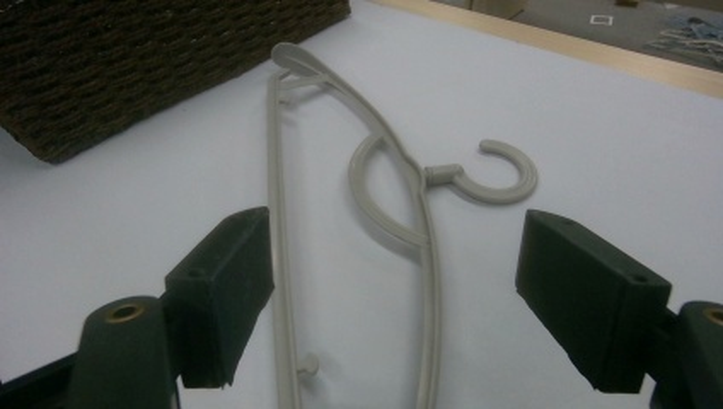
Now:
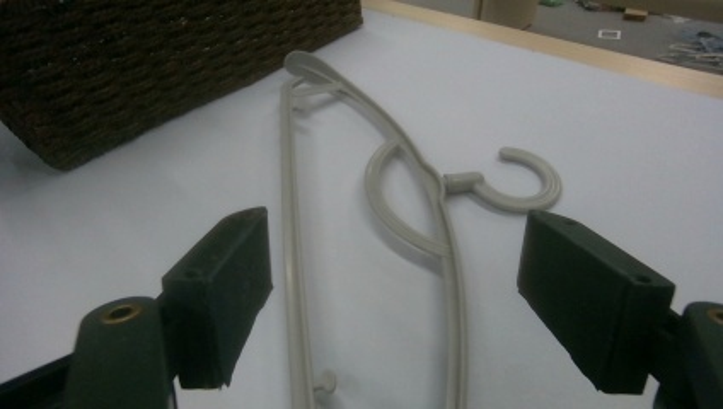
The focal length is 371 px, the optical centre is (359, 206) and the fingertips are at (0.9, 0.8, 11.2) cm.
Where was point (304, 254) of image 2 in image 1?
[289, 245]
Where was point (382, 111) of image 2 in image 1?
[367, 104]
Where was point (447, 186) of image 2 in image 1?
[428, 178]
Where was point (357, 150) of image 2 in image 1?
[342, 143]
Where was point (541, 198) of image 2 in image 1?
[518, 189]
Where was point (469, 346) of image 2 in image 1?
[444, 332]
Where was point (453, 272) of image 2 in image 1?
[430, 261]
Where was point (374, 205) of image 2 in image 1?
[357, 197]
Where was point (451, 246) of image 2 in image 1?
[429, 236]
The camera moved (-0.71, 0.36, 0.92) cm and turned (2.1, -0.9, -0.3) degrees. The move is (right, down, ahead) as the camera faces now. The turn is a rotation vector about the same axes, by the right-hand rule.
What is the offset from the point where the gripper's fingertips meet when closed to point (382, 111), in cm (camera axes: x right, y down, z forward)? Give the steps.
Same point in image 1: (367, 104)
Lens distortion: small
With the camera's turn undone = (367, 104) rotated by (-2.1, 0.9, 0.3) degrees = (373, 119)
Disparity in x = 373 − 382 = -9 px, too small to triangulate
Estimated depth ≈ 31.4 cm
Right of the camera = (x − centre x) × depth ÷ focal length = (382 − 359) × 31.4 ÷ 371 = 1.9 cm
Down from the camera = (y − centre y) × depth ÷ focal length = (111 − 206) × 31.4 ÷ 371 = -8.0 cm
Offset = (right, down, depth) − fingertips = (1.9, -8.0, 31.4) − (0.9, 0.8, 11.2) = (1.0, -8.8, 20.2) cm
Would the fingertips close on that exact spot? no
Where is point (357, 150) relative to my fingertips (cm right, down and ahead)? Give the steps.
Same point in image 1: (342, 143)
Lens distortion: small
With the camera's turn undone = (342, 143) rotated by (-2.1, 0.9, 0.3) degrees = (348, 157)
Disparity in x = 348 − 357 = -9 px, too small to triangulate
Estimated depth ≈ 29.4 cm
Right of the camera = (x − centre x) × depth ÷ focal length = (357 − 359) × 29.4 ÷ 371 = -0.2 cm
Down from the camera = (y − centre y) × depth ÷ focal length = (150 − 206) × 29.4 ÷ 371 = -4.4 cm
Offset = (right, down, depth) − fingertips = (-0.2, -4.4, 29.4) − (0.9, 0.8, 11.2) = (-1.1, -5.2, 18.2) cm
Would the fingertips close on that exact spot? no
